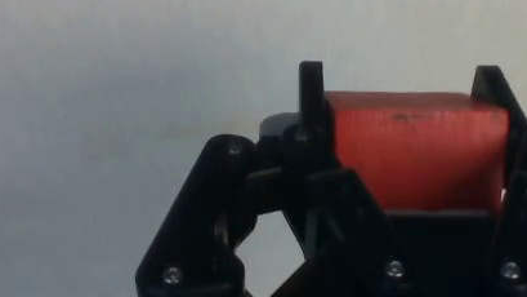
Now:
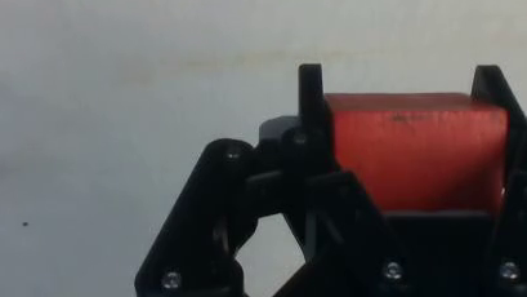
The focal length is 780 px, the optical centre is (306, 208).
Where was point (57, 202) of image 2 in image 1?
[17, 293]
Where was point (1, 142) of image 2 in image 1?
out of view
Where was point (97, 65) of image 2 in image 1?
[62, 137]
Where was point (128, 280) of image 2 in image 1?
out of view
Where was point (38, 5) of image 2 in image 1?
out of view
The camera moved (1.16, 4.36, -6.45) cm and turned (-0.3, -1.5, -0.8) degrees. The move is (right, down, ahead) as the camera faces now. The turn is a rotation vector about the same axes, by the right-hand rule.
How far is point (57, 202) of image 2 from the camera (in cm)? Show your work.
Match in image 1: (17, 293)
Lens distortion: small
Corrected for the turn = (17, 293) rotated by (0.3, 1.5, 0.8) degrees = (39, 284)
Parallax in y = 284 - 202 = 82 px
Pixels from centre = 284 - 208 = 76 px
Depth = (focal length · move down - pixels from centre · move ahead) / parallax = (780 · 4.36 - 76 · (-6.45)) / 82 = (3400.8 - (-490.2)) / 82 = 3891 / 82 = 47.5 cm
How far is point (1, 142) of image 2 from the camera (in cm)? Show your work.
Match in image 1: out of view, so can't triangulate
Depth by eye ≈ 45.4 cm
